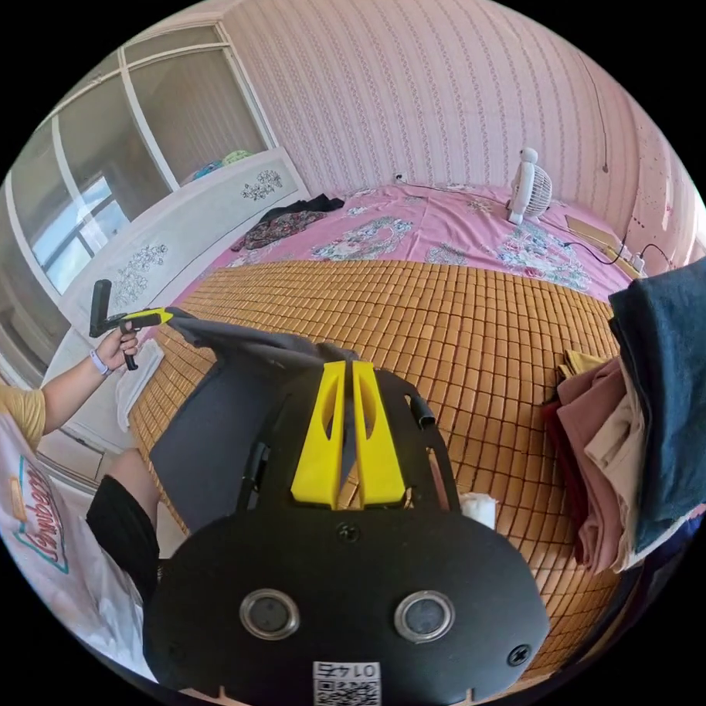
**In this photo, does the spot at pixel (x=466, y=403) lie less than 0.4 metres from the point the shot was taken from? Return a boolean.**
true

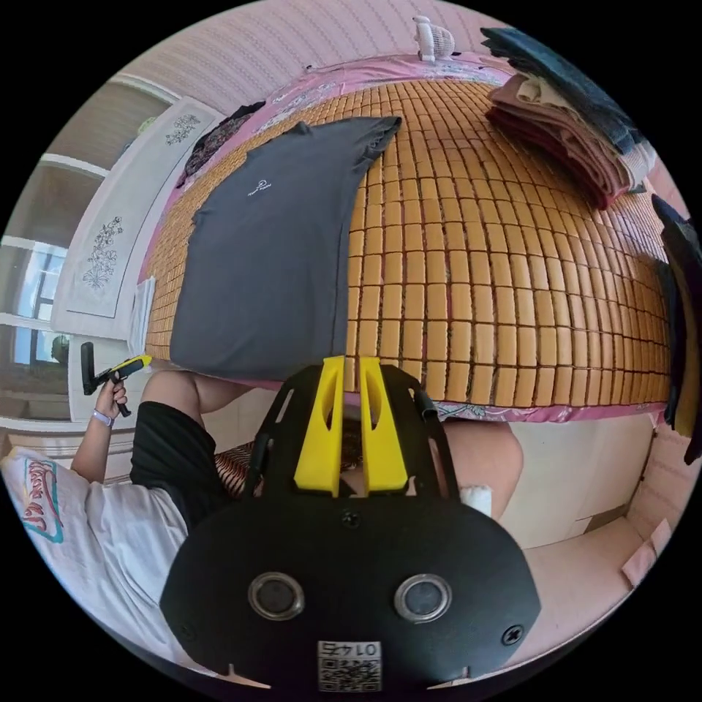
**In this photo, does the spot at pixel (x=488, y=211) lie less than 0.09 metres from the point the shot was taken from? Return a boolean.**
false

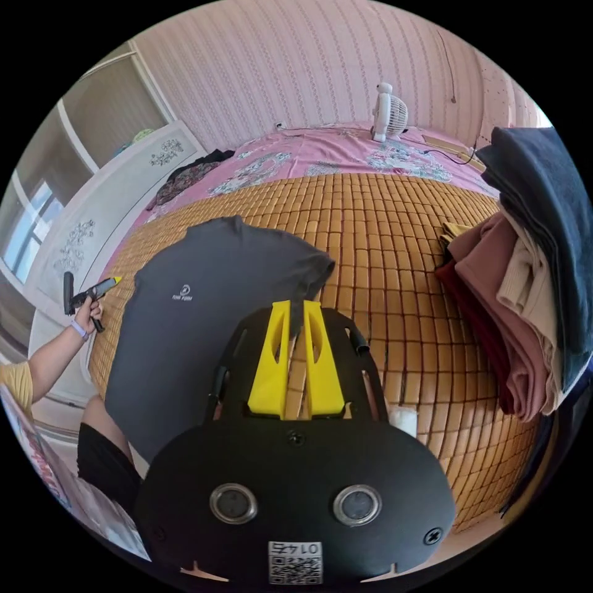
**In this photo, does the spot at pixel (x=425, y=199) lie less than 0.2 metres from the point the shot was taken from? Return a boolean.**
false

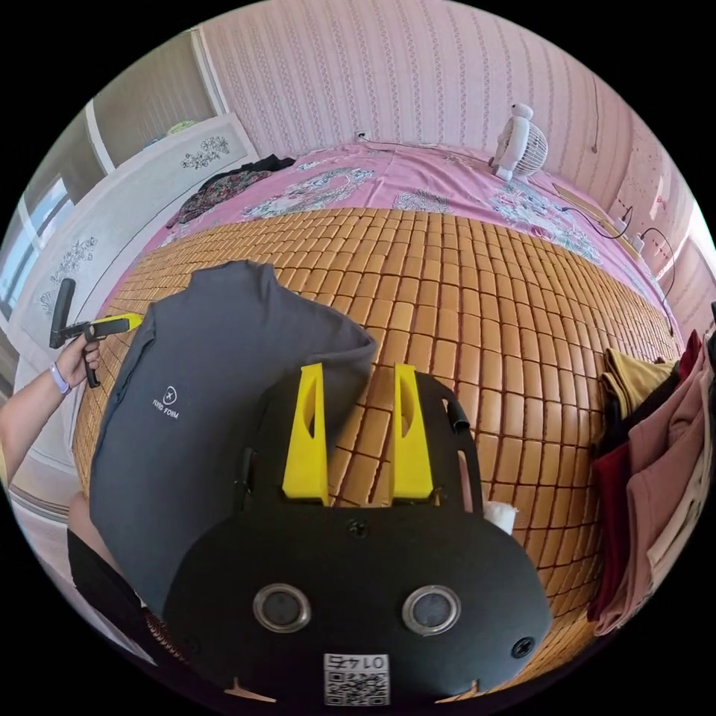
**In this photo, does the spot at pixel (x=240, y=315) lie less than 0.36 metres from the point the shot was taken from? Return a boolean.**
true

